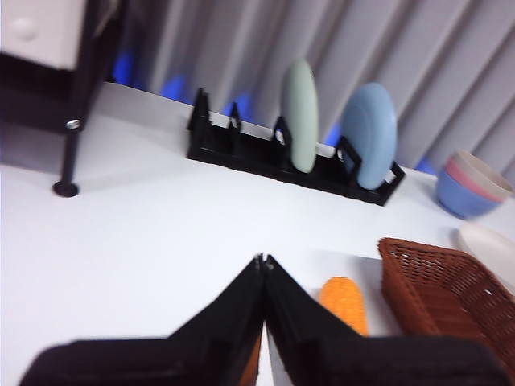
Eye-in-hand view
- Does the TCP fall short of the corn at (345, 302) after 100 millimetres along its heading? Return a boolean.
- true
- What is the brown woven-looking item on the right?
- It is a brown basket.
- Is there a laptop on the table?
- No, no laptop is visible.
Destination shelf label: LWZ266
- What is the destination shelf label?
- LWZ266
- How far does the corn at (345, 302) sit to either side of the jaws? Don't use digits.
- eighty-five millimetres right
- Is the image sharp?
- No, the image looks somewhat soft and low in resolution.
